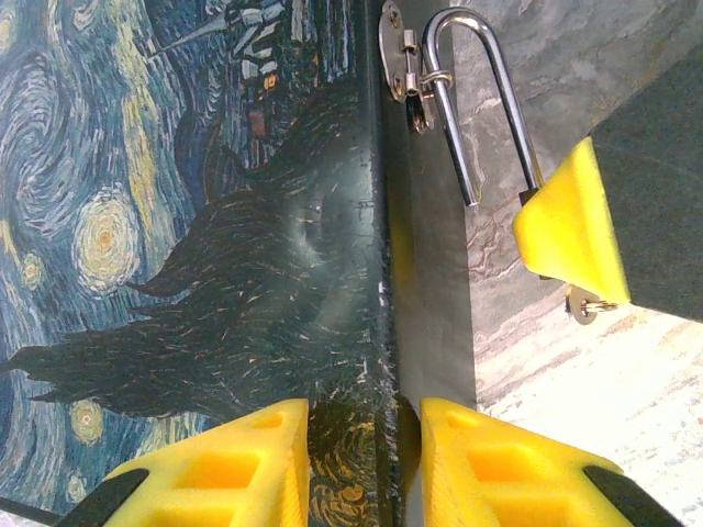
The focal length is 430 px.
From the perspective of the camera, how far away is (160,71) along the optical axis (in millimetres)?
117

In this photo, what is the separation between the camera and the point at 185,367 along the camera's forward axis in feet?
0.360

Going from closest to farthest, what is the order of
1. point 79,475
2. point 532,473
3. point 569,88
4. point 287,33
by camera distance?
1. point 532,473
2. point 287,33
3. point 79,475
4. point 569,88

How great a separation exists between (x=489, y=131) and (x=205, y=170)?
0.347 ft

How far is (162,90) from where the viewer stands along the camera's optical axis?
117mm

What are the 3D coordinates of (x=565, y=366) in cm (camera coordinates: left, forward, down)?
(-7.2, 14.7, 3.5)

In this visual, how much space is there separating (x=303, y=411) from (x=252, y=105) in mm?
71

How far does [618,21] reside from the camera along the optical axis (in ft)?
0.472

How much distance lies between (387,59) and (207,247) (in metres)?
0.061

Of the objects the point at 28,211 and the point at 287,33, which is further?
the point at 28,211

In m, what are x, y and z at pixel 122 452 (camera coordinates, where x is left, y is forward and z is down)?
(0.066, 0.120, 0.053)

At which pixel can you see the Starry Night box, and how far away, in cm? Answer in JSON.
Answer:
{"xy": [165, 220], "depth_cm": 11.6}

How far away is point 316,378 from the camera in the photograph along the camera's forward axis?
0.305ft

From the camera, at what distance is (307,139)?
3.74 inches

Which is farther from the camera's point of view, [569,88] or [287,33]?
[569,88]

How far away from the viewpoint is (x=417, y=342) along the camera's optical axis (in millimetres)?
97

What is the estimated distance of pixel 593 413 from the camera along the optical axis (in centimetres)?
14.3

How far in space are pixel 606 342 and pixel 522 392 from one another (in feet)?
0.108
